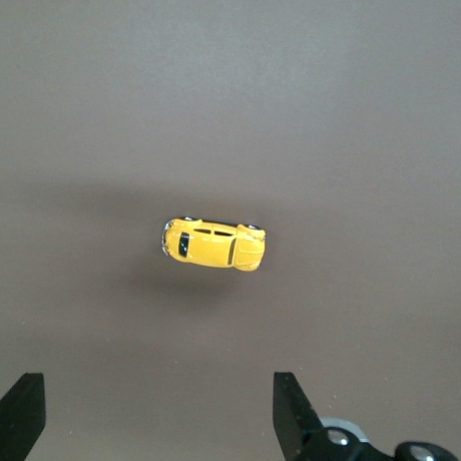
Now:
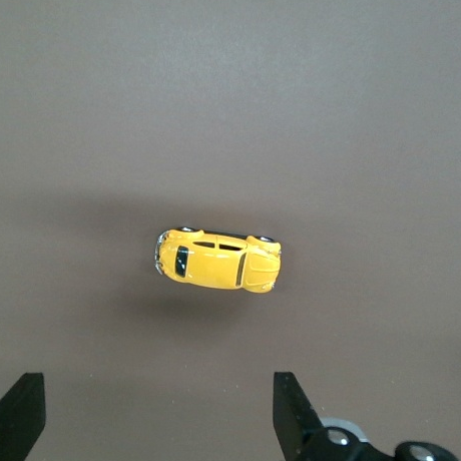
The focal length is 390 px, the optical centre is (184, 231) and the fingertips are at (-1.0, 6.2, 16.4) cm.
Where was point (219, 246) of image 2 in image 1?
[214, 232]
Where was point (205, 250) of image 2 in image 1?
[203, 235]
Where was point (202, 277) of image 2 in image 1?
[201, 257]
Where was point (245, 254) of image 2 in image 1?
[235, 239]
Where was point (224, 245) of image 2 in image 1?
[219, 231]
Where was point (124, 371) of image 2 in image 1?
[132, 336]
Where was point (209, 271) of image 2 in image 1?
[206, 252]
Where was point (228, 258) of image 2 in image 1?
[222, 242]
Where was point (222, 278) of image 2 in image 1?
[217, 258]
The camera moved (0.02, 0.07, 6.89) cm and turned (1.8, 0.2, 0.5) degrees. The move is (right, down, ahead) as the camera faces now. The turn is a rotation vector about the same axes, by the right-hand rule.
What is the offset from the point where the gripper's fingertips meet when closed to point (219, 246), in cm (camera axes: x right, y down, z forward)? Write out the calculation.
Match in image 1: (214, 232)
Lens distortion: small
With the camera's turn undone = (214, 232) rotated by (-1.8, -0.2, -0.5) degrees = (213, 244)
Shift in x = 213 - 219 = -6 px, too small to triangulate
Estimated depth ≈ 32.6 cm
Right of the camera = (x - centre x) × depth / focal length = (219 - 184) × 32.6 / 390 = 2.9 cm
Down from the camera = (y - centre y) × depth / focal length = (246 - 231) × 32.6 / 390 = 1.3 cm
Offset = (right, down, depth) - fingertips = (2.9, 1.3, 32.6) - (-1.0, 6.2, 16.4) = (3.9, -4.9, 16.2) cm
Would the fingertips close on that exact spot? no
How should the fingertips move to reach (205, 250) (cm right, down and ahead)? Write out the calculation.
Match in image 1: (203, 235)
Lens distortion: small
With the camera's turn undone = (203, 235) rotated by (-1.8, -0.2, -0.5) degrees = (202, 247)
Shift in x = 202 - 205 = -3 px, too small to triangulate
Estimated depth ≈ 32.1 cm
Right of the camera = (x - centre x) × depth / focal length = (205 - 184) × 32.1 / 390 = 1.7 cm
Down from the camera = (y - centre y) × depth / focal length = (250 - 231) × 32.1 / 390 = 1.6 cm
Offset = (right, down, depth) - fingertips = (1.7, 1.6, 32.1) - (-1.0, 6.2, 16.4) = (2.7, -4.6, 15.7) cm
Would the fingertips close on that exact spot? no
